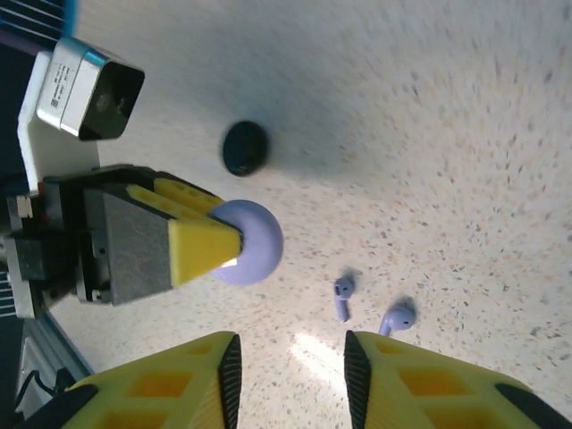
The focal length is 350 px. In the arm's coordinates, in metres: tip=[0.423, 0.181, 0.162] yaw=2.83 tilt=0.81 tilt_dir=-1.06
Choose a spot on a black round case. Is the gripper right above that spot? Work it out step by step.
Black round case: at (243, 147)
Spot straight below the gripper: (443, 283)
Offset right in the image ≈ -0.152 m
Offset up in the image ≈ 0.107 m
Image right, in the arm's axes = (cos(yaw), sin(yaw)) = (cos(2.83), sin(2.83)) = (-0.952, 0.307)
Image up, in the arm's axes = (-sin(yaw), cos(yaw)) = (-0.307, -0.952)
Move = offset right * image right + offset up * image up = -0.152 * (-0.952, 0.307) + 0.107 * (-0.307, -0.952) = (0.112, -0.149) m
Goal = tip + move = (0.423, 0.181) + (0.112, -0.149) = (0.535, 0.032) m
Distance to move = sqrt(0.112^2 + (-0.149)^2) = 0.186 m
Lined up (within 0.02 m)? 0.186 >= 0.02, so no
